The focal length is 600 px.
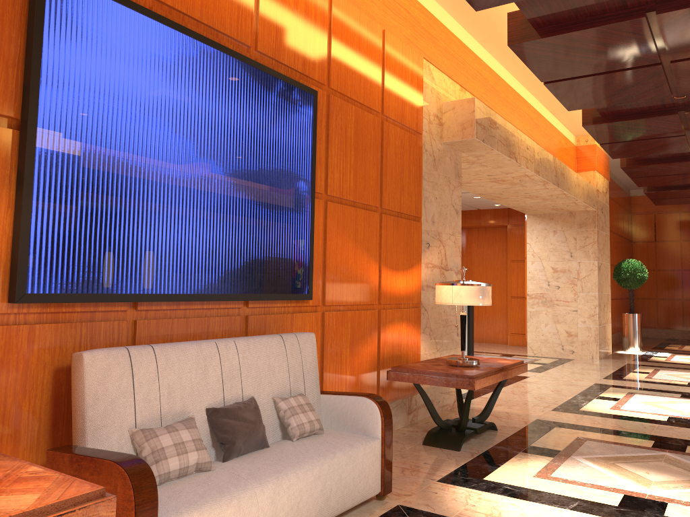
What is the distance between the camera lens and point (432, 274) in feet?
19.3

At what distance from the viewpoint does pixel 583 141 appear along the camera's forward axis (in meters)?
11.3

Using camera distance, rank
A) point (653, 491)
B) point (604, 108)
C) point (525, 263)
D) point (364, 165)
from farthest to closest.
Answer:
point (525, 263) > point (604, 108) > point (364, 165) > point (653, 491)

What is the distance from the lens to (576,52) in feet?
16.9

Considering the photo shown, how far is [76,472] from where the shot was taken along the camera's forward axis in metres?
2.22

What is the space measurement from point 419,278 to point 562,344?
683 centimetres

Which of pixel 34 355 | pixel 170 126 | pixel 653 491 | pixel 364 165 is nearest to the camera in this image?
pixel 34 355

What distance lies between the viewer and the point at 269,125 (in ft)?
12.2

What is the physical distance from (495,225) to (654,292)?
6.27 metres

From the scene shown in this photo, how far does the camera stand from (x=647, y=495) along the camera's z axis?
3.62 m

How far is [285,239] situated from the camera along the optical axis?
3.83 m

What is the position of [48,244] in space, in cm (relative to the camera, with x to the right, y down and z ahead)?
(-124, 4, 251)

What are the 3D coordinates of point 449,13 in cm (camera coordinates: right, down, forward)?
(113, -238, 643)

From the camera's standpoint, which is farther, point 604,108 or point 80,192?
point 604,108

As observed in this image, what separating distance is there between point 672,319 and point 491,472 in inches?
577

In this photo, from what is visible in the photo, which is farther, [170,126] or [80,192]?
[170,126]

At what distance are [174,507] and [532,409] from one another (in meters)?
4.76

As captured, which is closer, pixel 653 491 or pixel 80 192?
pixel 80 192

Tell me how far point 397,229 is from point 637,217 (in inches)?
558

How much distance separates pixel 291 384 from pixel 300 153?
151 centimetres

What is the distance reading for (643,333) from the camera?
16696 millimetres

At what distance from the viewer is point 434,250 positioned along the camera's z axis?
5.95 meters

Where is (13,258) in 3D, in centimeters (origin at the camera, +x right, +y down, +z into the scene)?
(-134, 10, 242)
